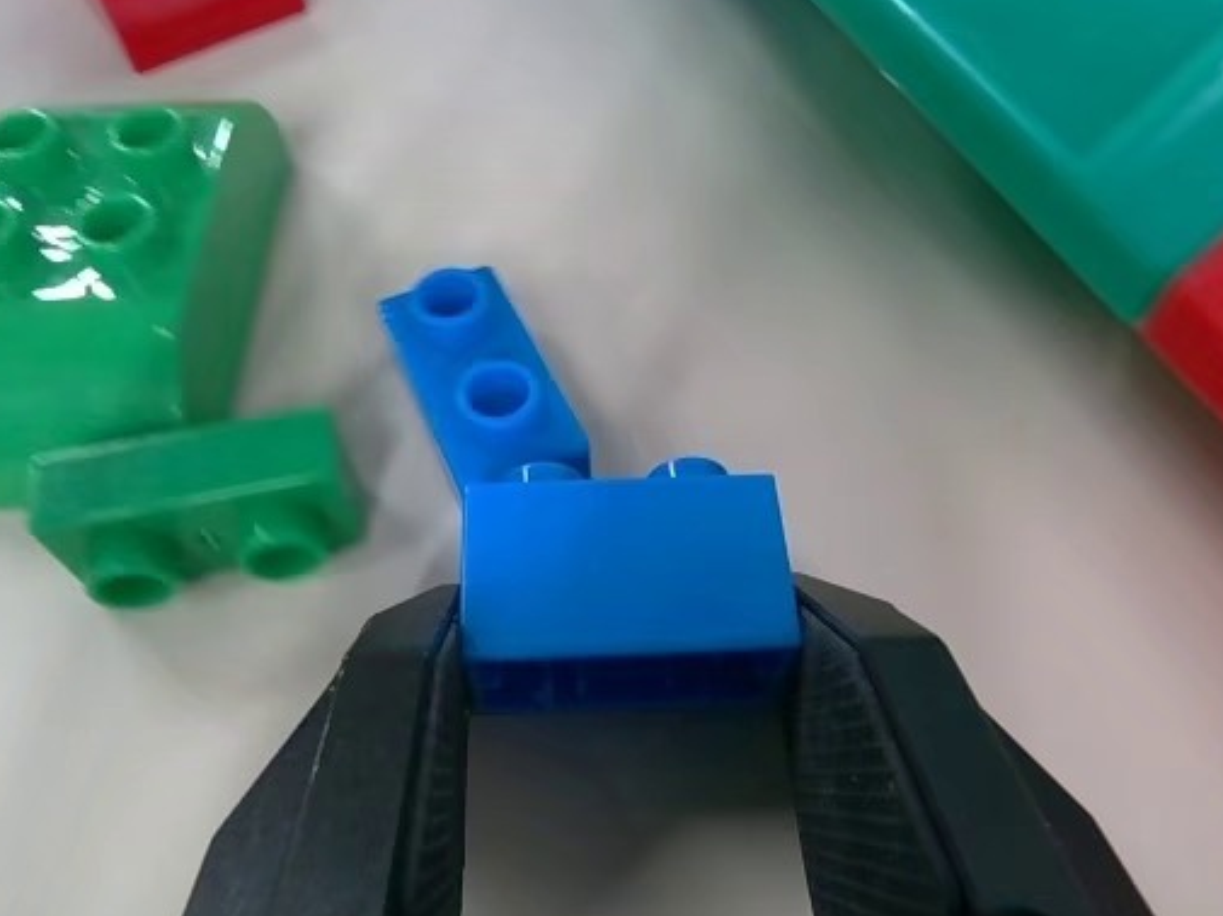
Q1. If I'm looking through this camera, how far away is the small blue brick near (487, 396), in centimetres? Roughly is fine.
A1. about 11 centimetres

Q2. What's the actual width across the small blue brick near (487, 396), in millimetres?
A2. about 15 millimetres

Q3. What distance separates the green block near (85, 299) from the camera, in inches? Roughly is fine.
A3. about 4 inches

